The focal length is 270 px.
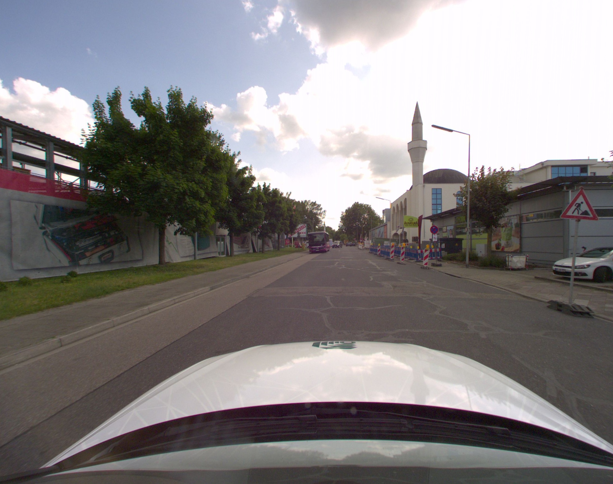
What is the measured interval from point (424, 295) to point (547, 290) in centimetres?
473

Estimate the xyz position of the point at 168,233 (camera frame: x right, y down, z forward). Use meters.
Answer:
(-9.26, -0.58, 19.06)

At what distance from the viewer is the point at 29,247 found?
1121 cm

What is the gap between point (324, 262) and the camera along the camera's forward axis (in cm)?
2018

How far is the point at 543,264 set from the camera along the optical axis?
15917mm

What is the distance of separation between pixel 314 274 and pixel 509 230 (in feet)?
55.8

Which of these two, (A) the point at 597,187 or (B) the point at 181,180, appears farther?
(A) the point at 597,187

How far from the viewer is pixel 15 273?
10.7 meters

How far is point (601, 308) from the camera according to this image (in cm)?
595

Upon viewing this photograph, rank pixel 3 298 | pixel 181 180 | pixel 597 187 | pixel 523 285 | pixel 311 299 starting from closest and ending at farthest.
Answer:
pixel 311 299 < pixel 3 298 < pixel 523 285 < pixel 181 180 < pixel 597 187

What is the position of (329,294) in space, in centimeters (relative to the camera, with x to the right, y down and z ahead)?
(74, 153, 788)

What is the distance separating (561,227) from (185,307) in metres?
20.0

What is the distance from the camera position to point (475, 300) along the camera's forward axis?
6752mm

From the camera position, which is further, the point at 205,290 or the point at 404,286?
the point at 205,290

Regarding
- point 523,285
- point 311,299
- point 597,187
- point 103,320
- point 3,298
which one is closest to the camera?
point 103,320

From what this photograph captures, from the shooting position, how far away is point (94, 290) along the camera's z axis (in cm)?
851

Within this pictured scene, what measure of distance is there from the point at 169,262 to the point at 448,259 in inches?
806

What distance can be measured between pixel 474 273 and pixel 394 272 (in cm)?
423

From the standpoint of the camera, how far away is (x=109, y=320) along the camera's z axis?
19.2ft

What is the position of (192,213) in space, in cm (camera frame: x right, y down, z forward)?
(-542, -136, 1338)

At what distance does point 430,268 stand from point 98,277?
56.5 feet

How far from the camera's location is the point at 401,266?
16833 millimetres
